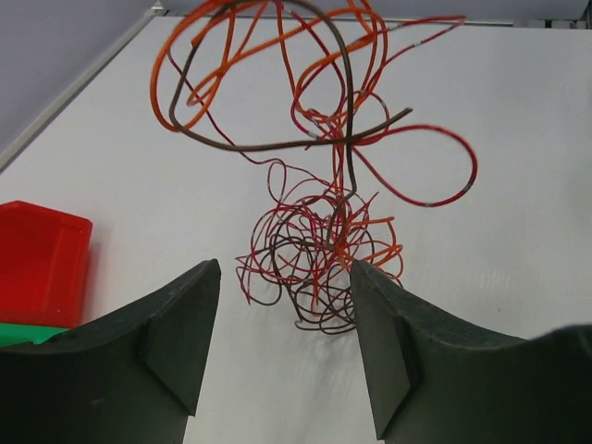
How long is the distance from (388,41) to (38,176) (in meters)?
0.51

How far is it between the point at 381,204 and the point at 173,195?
0.23 m

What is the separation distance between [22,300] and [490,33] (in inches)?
25.48

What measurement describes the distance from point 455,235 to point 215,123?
321 mm

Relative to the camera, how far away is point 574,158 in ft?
1.16

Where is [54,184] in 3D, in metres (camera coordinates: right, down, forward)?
(-0.313, -0.055, 0.458)

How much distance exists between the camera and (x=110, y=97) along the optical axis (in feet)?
1.79

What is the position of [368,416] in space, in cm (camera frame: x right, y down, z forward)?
(5.1, 13.8, 26.1)

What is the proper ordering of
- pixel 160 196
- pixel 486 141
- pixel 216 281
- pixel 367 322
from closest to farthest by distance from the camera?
pixel 367 322
pixel 216 281
pixel 486 141
pixel 160 196

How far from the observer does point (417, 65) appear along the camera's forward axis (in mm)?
472

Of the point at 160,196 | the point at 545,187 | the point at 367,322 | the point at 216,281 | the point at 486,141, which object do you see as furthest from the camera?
the point at 160,196

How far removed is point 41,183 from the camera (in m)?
0.46

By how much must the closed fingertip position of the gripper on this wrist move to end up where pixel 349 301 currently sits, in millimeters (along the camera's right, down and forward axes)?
(49, 47, 161)

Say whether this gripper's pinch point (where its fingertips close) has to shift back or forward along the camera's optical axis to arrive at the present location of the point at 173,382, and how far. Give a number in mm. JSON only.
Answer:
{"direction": "back", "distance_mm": 56}

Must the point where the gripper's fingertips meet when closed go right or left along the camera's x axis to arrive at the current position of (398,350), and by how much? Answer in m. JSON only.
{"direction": "right", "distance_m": 0.027}

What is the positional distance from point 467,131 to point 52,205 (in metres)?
0.49

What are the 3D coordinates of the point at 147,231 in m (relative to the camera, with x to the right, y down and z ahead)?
(-0.163, 0.005, 0.390)

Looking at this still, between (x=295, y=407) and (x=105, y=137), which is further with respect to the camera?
(x=105, y=137)

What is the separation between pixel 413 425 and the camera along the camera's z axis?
0.242 ft

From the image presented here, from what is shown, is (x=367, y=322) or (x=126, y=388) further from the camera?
(x=367, y=322)

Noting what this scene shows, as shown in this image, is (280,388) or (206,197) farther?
(206,197)

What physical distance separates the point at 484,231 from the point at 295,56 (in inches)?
14.33

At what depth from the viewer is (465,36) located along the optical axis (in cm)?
49.0

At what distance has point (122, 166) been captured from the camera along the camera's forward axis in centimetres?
45.4

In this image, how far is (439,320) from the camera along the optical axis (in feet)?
0.27

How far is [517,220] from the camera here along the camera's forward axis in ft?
1.08

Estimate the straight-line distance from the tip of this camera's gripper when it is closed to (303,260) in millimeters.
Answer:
192
